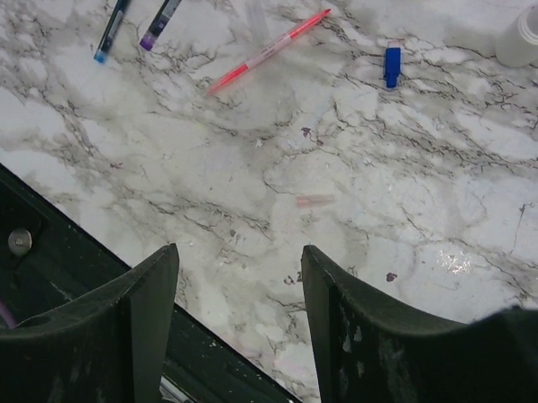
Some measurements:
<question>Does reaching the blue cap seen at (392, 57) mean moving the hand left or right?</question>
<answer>right</answer>
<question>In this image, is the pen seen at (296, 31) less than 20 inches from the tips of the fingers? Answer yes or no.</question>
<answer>yes</answer>
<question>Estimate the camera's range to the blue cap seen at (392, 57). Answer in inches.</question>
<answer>12.2 inches</answer>
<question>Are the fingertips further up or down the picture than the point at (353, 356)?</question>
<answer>up</answer>
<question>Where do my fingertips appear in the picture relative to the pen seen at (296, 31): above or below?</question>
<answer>below</answer>
